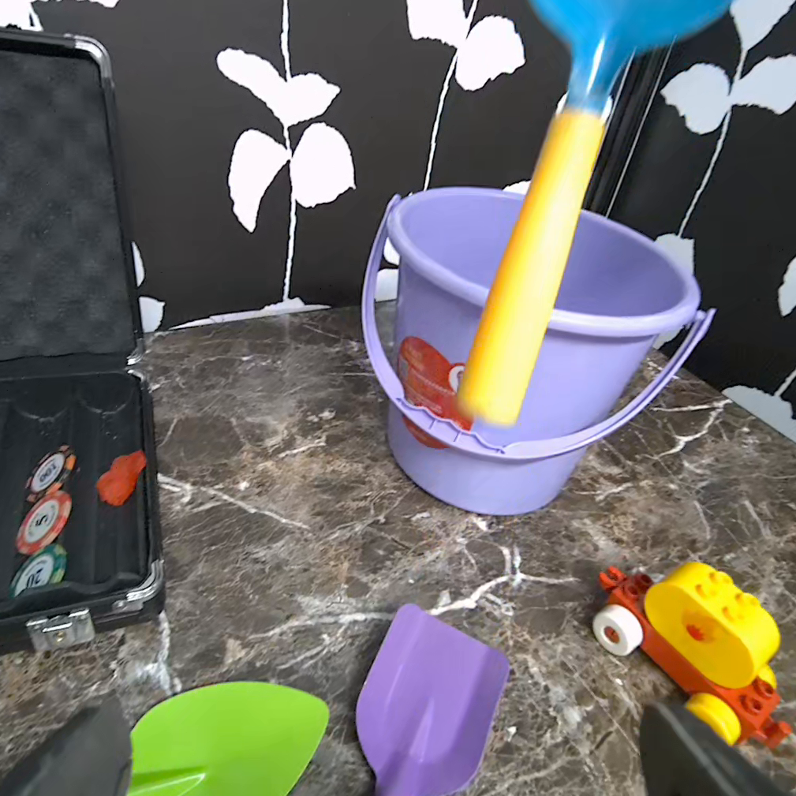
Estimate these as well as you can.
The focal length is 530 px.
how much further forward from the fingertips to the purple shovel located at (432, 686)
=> 14.6 centimeters
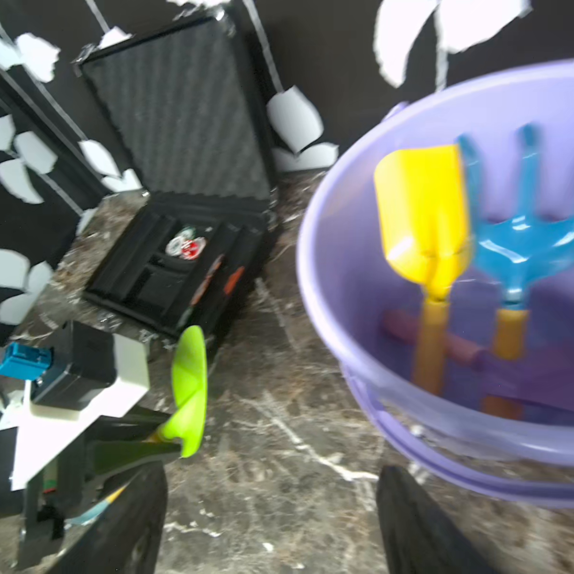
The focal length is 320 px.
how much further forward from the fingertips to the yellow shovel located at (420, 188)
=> 16.7 centimeters
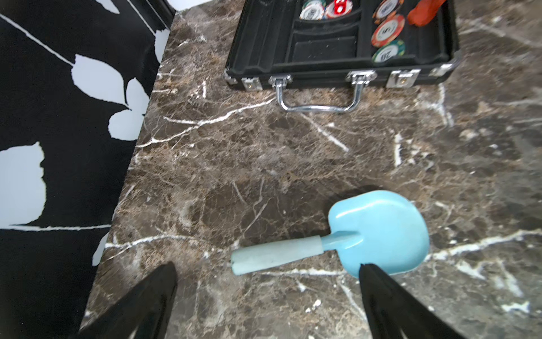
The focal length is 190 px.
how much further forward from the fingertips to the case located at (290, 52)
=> 27.5 centimeters
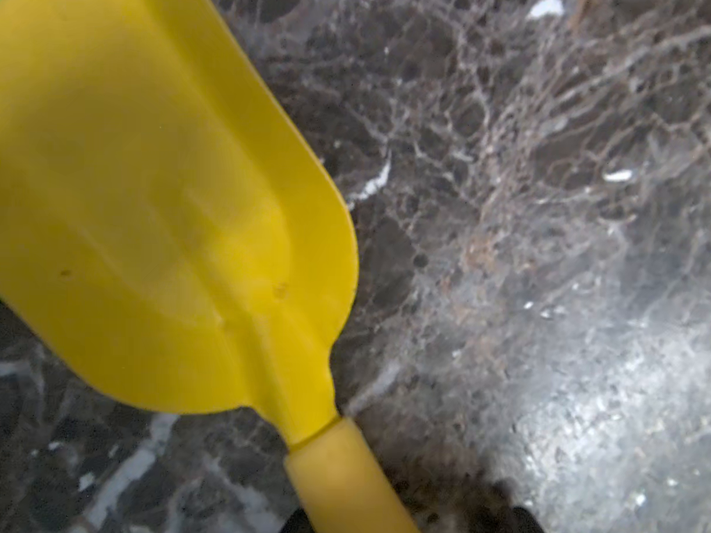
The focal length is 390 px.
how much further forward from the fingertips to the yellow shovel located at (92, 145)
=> 2.9 centimeters
